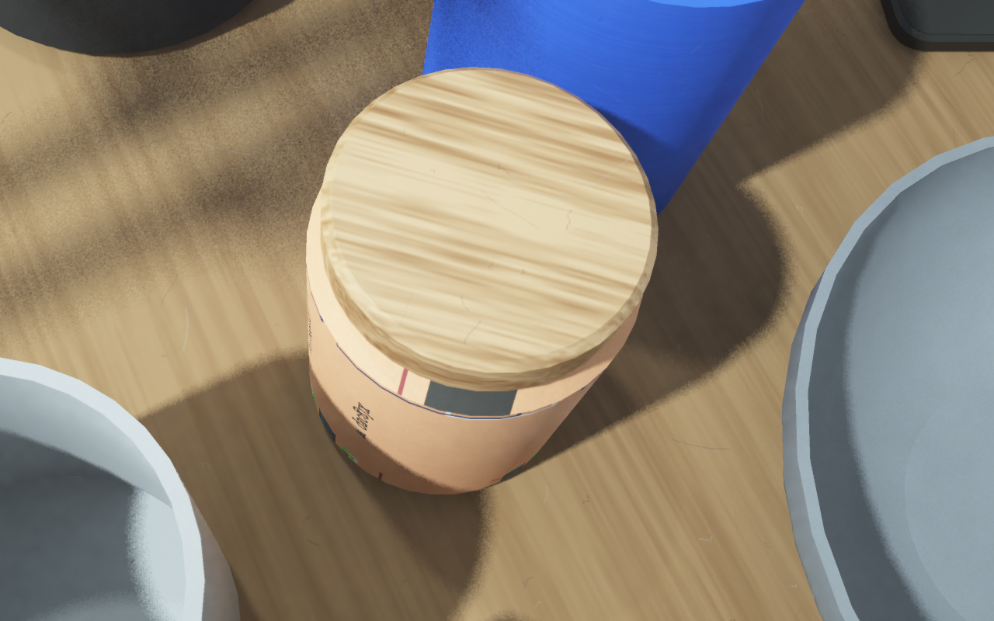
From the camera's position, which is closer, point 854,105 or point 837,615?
point 837,615

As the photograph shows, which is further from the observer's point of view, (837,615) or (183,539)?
(837,615)

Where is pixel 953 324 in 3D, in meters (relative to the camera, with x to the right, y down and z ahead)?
(0.135, 0.004, 0.300)

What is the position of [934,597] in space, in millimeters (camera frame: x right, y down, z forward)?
(118, 77, 273)

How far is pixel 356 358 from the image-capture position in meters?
0.193

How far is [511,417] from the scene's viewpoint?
0.196 meters

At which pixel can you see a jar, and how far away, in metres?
(470,274), 0.182 metres

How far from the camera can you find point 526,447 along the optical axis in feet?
0.759

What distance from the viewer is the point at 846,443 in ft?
0.916

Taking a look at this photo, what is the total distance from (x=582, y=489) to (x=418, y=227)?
116 mm

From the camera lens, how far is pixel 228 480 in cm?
25.9

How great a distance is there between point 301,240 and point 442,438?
0.100m

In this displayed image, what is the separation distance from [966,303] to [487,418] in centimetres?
17.8

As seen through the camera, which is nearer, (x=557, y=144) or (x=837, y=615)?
(x=557, y=144)

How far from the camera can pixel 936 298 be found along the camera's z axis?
29.7 centimetres

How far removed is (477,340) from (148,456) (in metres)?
0.060

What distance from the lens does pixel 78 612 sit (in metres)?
0.238

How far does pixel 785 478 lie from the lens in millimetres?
234
